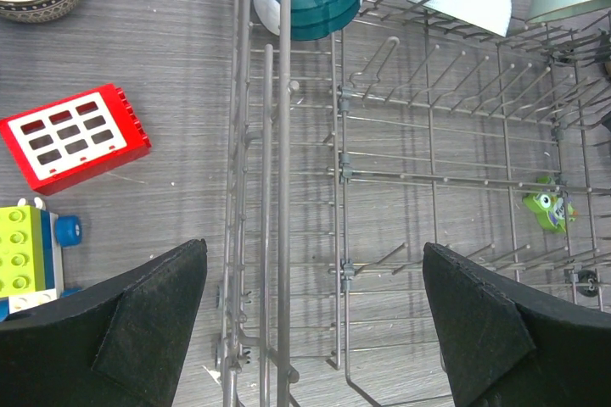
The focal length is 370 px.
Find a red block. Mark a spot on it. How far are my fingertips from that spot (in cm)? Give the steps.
Where the fingertips would meet: pixel (313, 249), depth ≈ 14.9 cm
Red block: pixel (78, 136), depth ≈ 31.4 cm
Ahead = object depth - fingertip depth = 31.4 - 14.9 = 16.5 cm
Right of the fingertips ≈ -20.6 cm
Down from the fingertips ≈ -7.8 cm
Distance = sqrt(ahead^2 + right^2 + down^2) = sqrt(16.5^2 + (-20.6)^2 + (-7.8)^2) = 27.5 cm
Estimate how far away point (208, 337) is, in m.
0.350
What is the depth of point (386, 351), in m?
0.403
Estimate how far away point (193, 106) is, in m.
0.380
